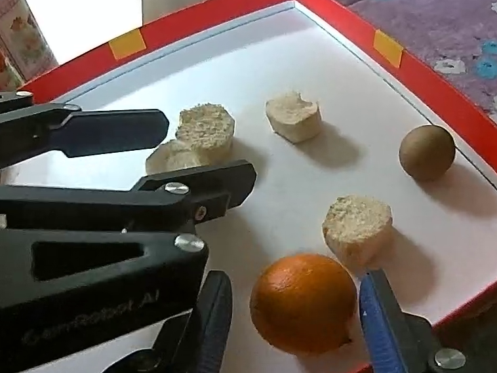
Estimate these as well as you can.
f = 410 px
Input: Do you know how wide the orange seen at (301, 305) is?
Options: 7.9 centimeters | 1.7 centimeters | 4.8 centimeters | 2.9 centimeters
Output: 2.9 centimeters
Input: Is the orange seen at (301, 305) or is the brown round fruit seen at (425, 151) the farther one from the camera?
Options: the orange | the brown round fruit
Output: the brown round fruit
